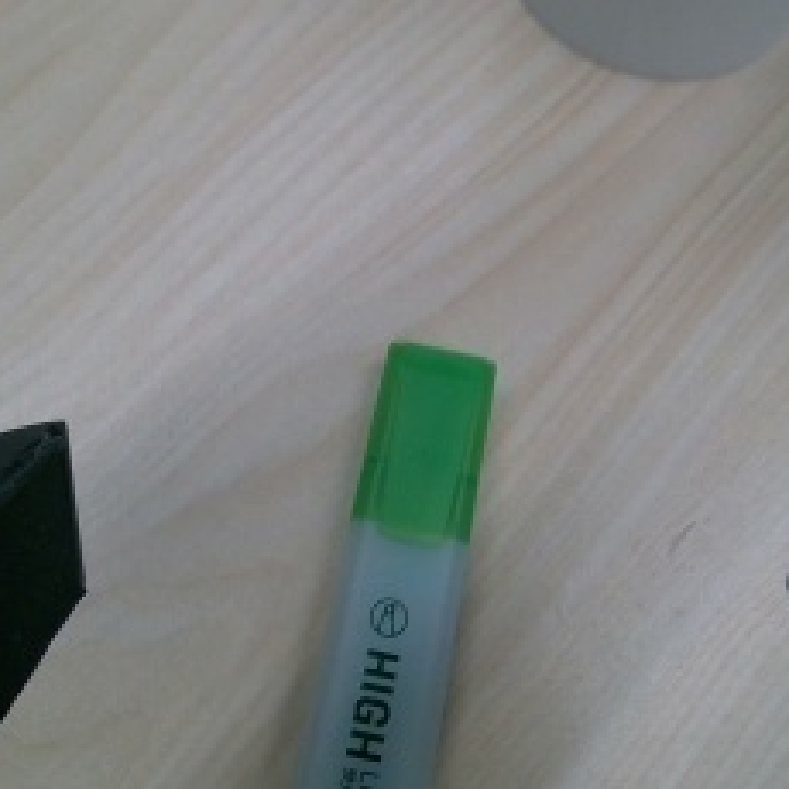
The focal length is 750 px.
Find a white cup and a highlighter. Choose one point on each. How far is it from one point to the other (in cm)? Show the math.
White cup: at (667, 32), depth ≈ 18.8 cm
Highlighter: at (406, 602), depth ≈ 13.9 cm
Gap across the image ≈ 14.9 cm
Depth gap = 18.8 - 13.9 = 4.9 cm
Distance = √(gap across the image² + depth gap²) = √(14.9² + 4.9²) = 15.7 cm
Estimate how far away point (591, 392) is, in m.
0.17
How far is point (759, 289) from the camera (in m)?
0.18
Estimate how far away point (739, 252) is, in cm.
18.2
